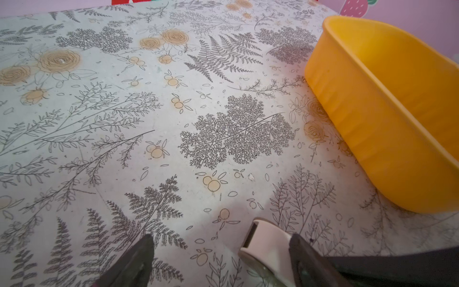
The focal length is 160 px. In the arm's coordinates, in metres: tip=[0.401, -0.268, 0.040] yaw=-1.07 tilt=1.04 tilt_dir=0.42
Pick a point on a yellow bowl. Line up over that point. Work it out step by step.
Yellow bowl: at (359, 91)
Where the gripper would land: (216, 247)
Gap right in the image ≈ 0.141 m
Gap up in the image ≈ 0.127 m
Image right, in the arm's axes = (cos(yaw), sin(yaw)) = (cos(-1.07), sin(-1.07)) = (0.480, -0.877)
Image up, in the arm's axes = (-sin(yaw), cos(yaw)) = (0.877, 0.480)
Move = gap right × image right + gap up × image up = 0.141 × (0.480, -0.877) + 0.127 × (0.877, 0.480) = (0.179, -0.063) m
New position = tip + move = (0.401, -0.268) + (0.179, -0.063) = (0.580, -0.331) m
Distance to move = √(0.179² + (-0.063)²) = 0.190 m
Lined up to begin with (within 0.02 m)? 0.190 ≥ 0.02, so no
